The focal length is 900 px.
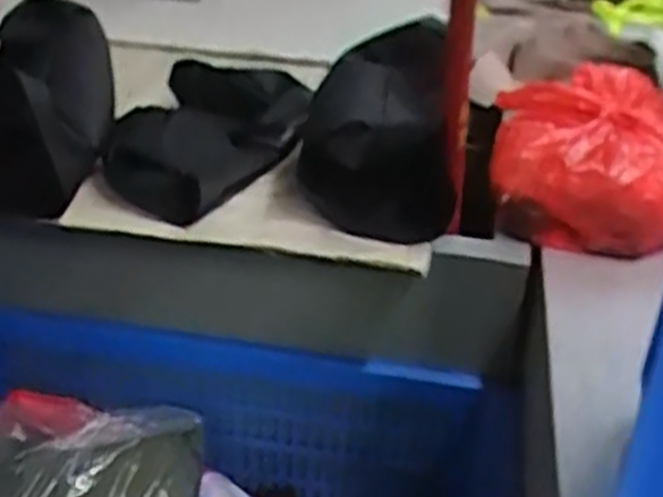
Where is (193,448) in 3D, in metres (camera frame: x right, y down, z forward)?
(-0.138, 0.200, 0.897)

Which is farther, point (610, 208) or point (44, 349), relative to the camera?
point (44, 349)

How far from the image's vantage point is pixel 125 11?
4.661 ft

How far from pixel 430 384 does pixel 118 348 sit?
320 mm

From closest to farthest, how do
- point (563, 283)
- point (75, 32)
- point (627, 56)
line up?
point (563, 283) < point (75, 32) < point (627, 56)

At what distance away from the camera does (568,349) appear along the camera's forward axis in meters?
0.682

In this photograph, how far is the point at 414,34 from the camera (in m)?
0.818

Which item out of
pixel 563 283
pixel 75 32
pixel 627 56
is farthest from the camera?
pixel 627 56

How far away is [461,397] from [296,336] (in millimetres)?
170

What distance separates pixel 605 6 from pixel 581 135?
22.66 inches

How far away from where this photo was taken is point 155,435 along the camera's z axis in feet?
2.864

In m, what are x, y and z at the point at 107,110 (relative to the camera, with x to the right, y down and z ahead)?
(-0.211, -0.130, 0.855)

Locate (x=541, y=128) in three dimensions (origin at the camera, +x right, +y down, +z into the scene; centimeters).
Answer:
(20.4, -11.7, 87.6)

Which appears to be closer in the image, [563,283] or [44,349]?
[563,283]

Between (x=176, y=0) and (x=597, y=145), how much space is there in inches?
31.59

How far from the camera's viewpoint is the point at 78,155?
77.9cm

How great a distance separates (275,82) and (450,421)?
15.28 inches

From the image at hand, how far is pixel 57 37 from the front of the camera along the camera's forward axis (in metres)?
0.871

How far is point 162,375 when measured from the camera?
0.924 meters

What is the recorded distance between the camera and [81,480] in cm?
81.9

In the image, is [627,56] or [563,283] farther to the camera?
[627,56]

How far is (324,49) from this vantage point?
47.48 inches

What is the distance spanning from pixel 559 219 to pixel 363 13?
52.1cm
